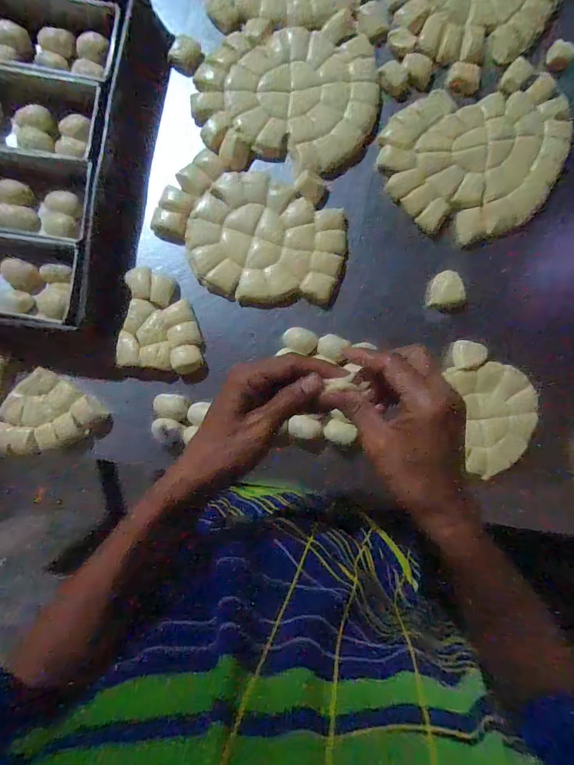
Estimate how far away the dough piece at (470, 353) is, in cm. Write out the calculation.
Edge pixels: (451, 355), (488, 355)
Real size ~ 4.9 cm
Size in pixels = 488 - 451 = 37 px
Focal length ~ 380 px
Depth = focal length * real size / size in pixels = 380 * 4.9 / 37 = 50.3 cm
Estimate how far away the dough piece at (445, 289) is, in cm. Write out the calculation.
Edge pixels: (424, 293), (466, 293)
Real size ~ 5.7 cm
Size in pixels = 466 - 424 = 42 px
Depth = focal length * real size / size in pixels = 380 * 5.7 / 42 = 51.6 cm
